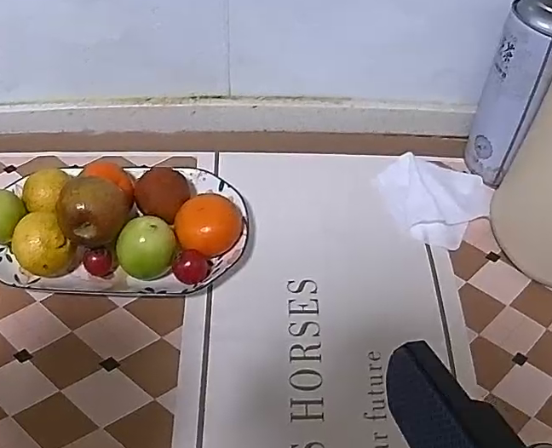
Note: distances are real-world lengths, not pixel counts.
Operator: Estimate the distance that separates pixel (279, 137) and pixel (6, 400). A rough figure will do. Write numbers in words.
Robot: forty-two centimetres
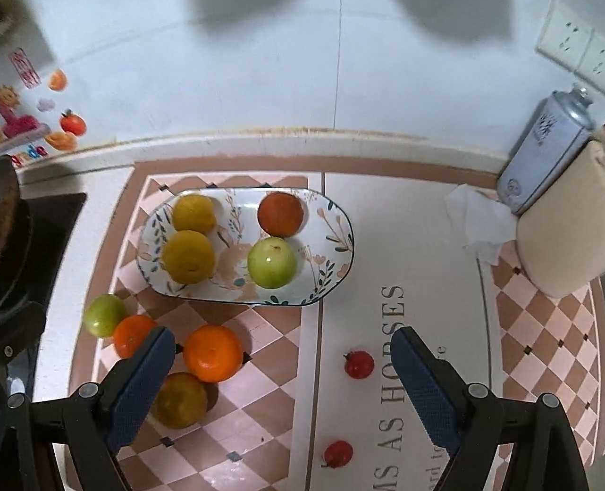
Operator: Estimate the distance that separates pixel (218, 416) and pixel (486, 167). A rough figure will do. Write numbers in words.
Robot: fifty-five centimetres
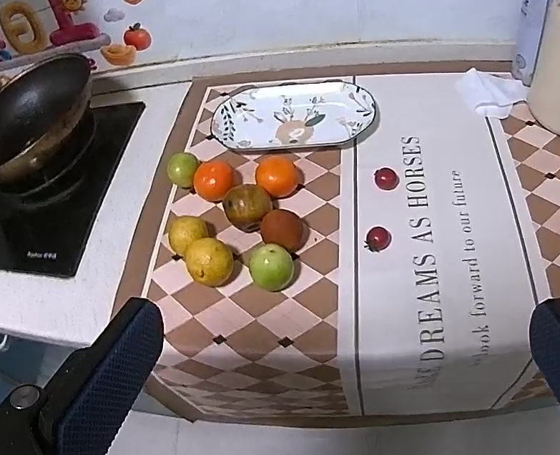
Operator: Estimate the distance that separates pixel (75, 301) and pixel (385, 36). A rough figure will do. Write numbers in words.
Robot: seventy centimetres
